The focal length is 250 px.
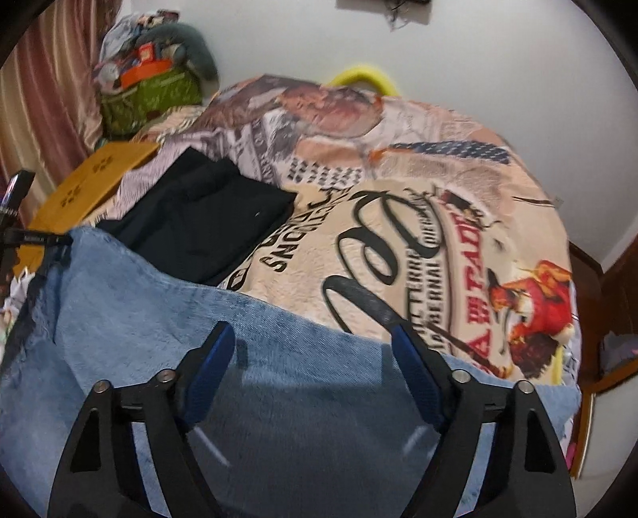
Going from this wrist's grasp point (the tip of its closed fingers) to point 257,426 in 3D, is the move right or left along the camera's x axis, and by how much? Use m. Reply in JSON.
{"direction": "left", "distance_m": 0.028}

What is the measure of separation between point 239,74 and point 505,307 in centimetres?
153.3

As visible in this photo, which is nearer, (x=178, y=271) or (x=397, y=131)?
(x=178, y=271)

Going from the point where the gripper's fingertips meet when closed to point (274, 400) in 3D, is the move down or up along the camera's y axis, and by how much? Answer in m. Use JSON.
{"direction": "down", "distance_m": 0.036}

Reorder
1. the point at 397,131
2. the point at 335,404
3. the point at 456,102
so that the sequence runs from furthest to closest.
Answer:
the point at 456,102 > the point at 397,131 > the point at 335,404

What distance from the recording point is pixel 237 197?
34.5cm

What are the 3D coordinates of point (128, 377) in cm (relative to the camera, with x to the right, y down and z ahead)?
(-11.0, 6.8, 10.5)

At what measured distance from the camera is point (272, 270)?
0.632 feet

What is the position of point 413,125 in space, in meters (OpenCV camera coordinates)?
(0.178, -0.243, 0.354)

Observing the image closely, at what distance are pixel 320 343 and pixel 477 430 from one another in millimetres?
99

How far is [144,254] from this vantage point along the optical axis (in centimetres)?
28.6

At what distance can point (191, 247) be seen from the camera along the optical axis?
28.9 centimetres

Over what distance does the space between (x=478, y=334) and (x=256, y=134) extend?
1.456 feet

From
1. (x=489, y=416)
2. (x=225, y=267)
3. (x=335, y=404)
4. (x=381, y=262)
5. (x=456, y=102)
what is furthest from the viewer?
(x=456, y=102)

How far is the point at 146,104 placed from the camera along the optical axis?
0.858 meters

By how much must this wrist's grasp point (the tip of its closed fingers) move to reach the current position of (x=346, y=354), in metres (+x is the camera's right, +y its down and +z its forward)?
(0.019, 0.014, 0.003)

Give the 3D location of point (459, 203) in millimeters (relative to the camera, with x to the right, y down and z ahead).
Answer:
(187, -77, 264)

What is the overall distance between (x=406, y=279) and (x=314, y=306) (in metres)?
0.074

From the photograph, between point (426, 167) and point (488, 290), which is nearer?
point (488, 290)

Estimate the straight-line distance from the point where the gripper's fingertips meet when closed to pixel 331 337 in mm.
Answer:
14

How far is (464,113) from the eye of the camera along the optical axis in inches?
32.96

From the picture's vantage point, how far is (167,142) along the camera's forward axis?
405 millimetres

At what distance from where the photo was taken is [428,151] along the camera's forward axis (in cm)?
32.5

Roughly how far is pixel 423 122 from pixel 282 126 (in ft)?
0.827

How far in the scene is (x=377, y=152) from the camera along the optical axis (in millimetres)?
363

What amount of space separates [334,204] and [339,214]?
38 mm

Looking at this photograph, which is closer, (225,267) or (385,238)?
(385,238)
